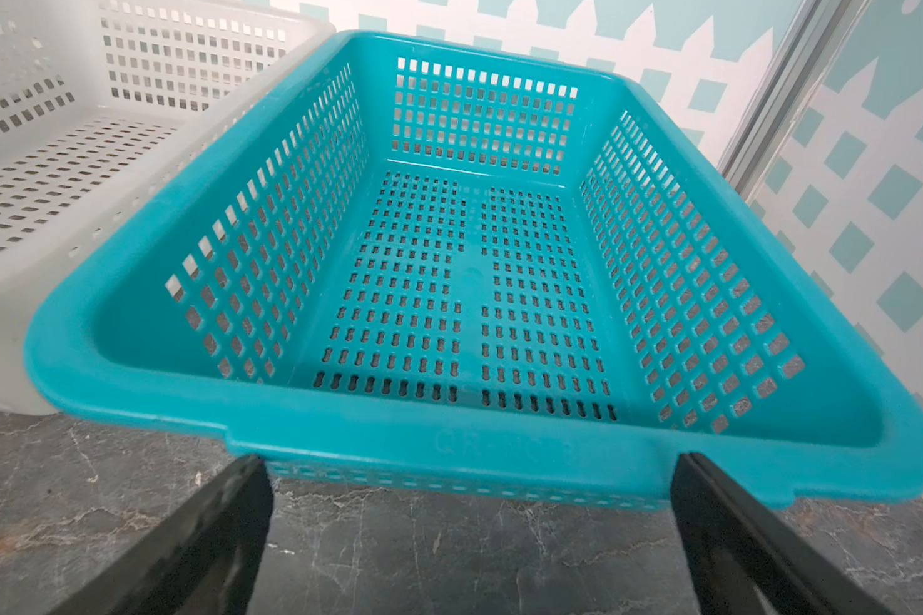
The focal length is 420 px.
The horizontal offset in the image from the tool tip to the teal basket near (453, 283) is 1.5 cm left.
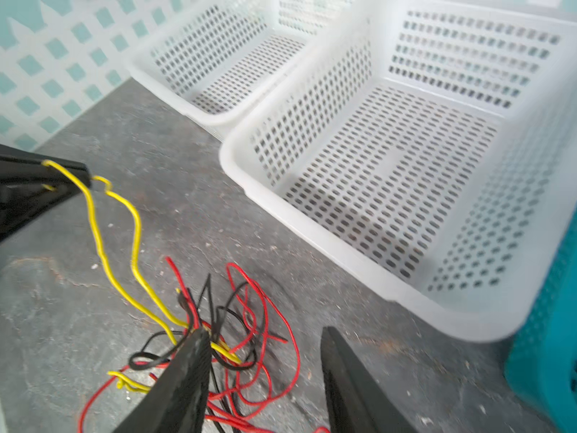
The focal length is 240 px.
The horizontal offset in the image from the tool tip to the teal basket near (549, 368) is 15.5 cm right.
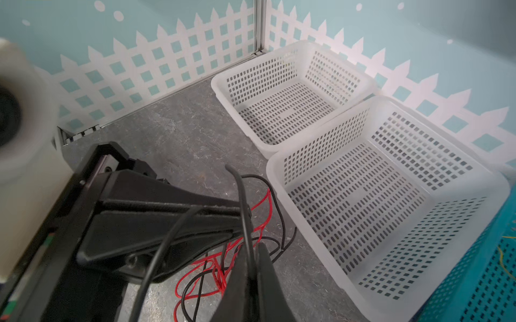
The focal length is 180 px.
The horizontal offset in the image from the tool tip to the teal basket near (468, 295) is 27.1 cm right.
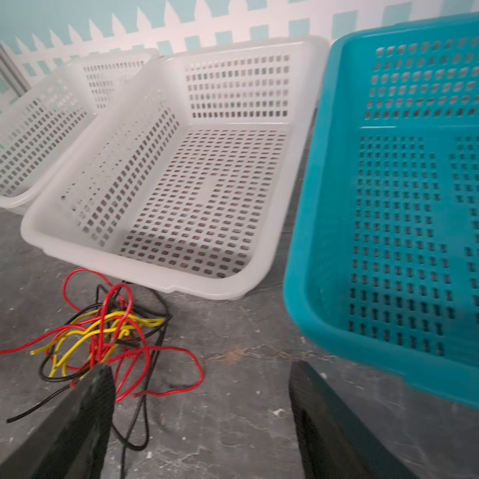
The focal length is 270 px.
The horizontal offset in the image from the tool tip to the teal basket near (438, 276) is 21.2 cm right.
